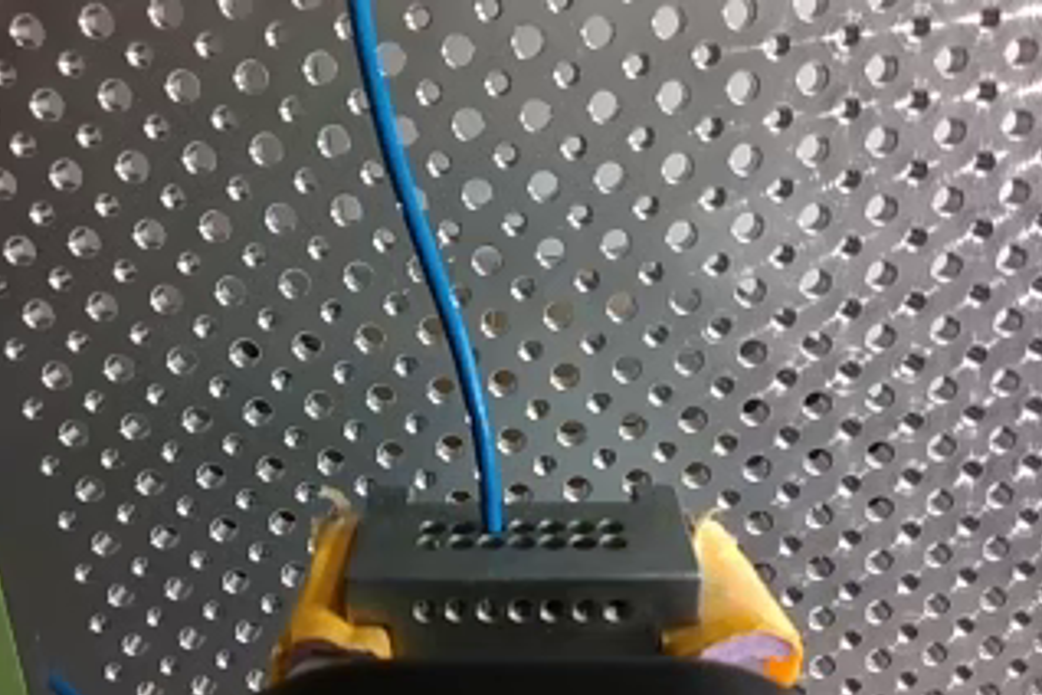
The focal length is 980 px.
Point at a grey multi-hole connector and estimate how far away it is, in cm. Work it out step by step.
Pixel: (561, 588)
Edge pixels: (348, 573), (696, 573)
Size in the image = 696 - 348 = 348 px
True size ~ 4.0 cm
Depth = focal length * true size / size in the image = 980 * 4.0 / 348 = 11.3 cm
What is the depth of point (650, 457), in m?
0.328
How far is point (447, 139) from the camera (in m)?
0.291
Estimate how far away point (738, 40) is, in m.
0.283
